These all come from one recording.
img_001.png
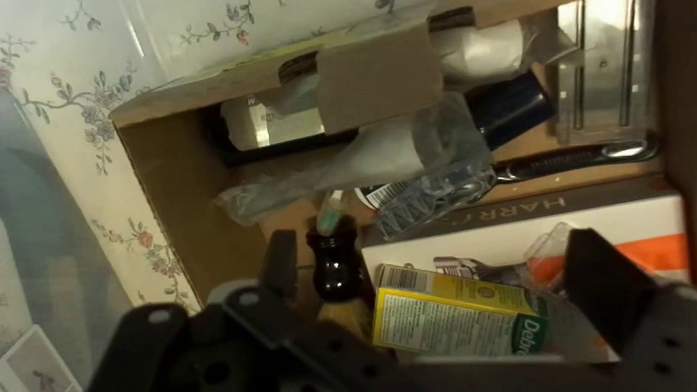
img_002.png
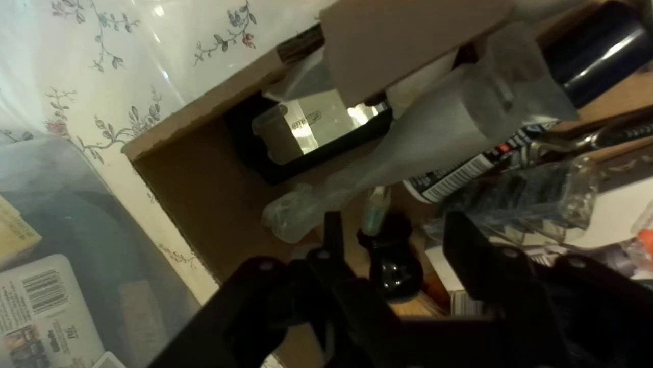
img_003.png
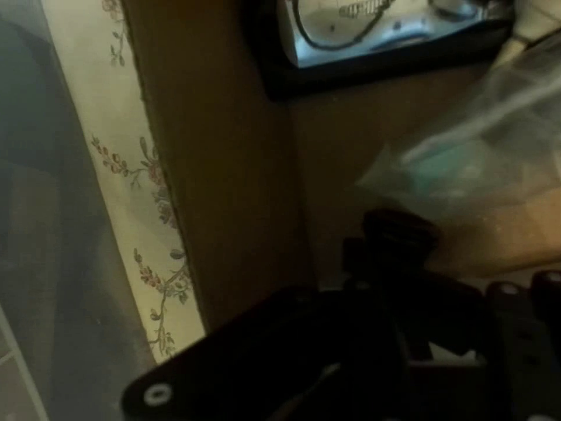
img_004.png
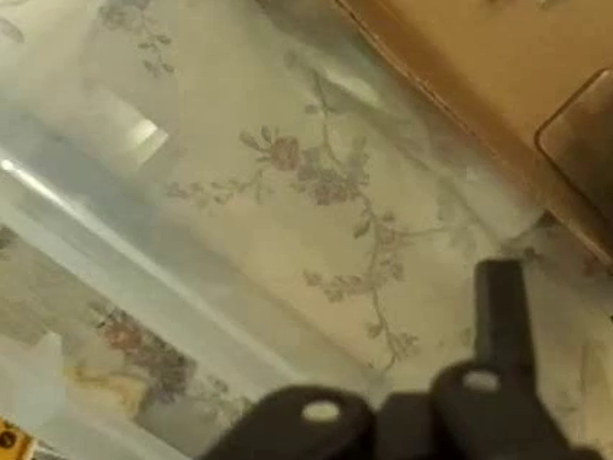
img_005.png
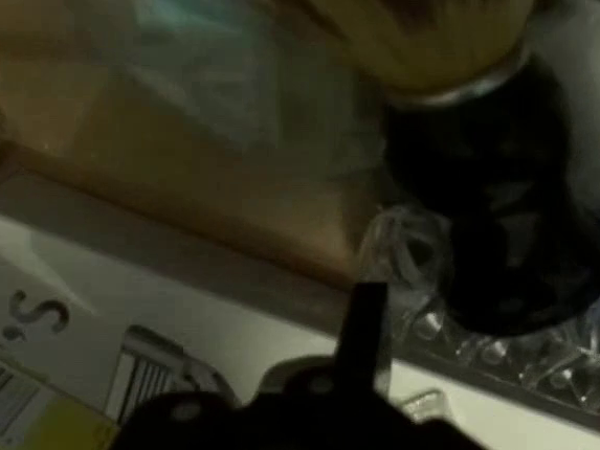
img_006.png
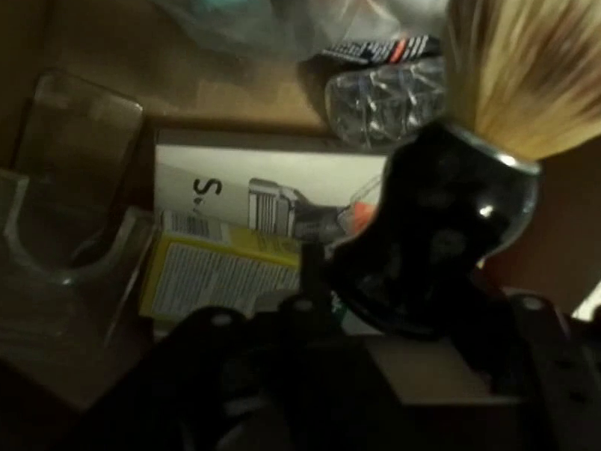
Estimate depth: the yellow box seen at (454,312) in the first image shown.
About 31.8 centimeters
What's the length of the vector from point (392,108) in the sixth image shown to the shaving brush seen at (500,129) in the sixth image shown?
About 14.2 centimeters
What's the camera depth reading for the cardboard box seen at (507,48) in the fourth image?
About 45.5 centimeters
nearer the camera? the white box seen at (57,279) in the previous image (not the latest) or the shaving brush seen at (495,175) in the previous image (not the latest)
The shaving brush
